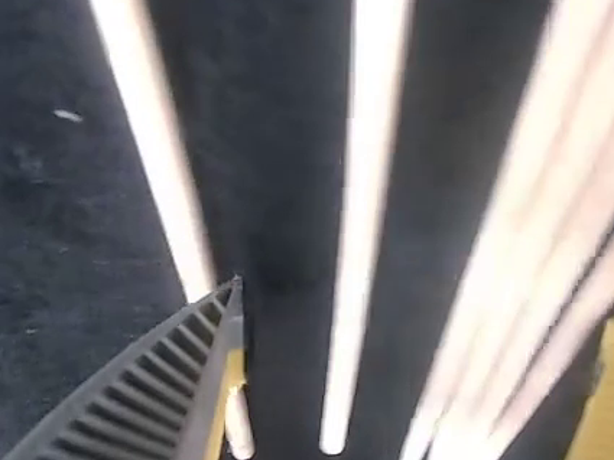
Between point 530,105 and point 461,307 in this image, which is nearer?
point 530,105

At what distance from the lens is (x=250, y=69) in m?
0.09

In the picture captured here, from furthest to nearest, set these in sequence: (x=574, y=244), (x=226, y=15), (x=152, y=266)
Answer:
(x=152, y=266), (x=574, y=244), (x=226, y=15)

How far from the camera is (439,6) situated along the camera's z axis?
80 mm

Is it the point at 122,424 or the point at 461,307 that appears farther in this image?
the point at 461,307

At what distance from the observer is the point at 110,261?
13.0 centimetres

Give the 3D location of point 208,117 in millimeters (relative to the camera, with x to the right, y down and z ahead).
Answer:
(-15, -17, 99)

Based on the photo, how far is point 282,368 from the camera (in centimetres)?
15.2

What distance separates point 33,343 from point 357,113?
0.351 ft

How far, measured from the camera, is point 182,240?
119 millimetres

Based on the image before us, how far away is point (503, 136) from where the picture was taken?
0.09 metres

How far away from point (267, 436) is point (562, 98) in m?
0.12

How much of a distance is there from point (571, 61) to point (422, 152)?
0.02 meters

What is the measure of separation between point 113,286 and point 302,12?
0.08 metres

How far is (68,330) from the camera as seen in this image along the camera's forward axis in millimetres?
152

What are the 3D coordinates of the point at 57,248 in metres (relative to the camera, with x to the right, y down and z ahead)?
(-0.048, 0.004, 0.129)

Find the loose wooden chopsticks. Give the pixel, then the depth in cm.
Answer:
(364, 153), 10.0 cm

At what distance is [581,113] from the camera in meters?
0.09
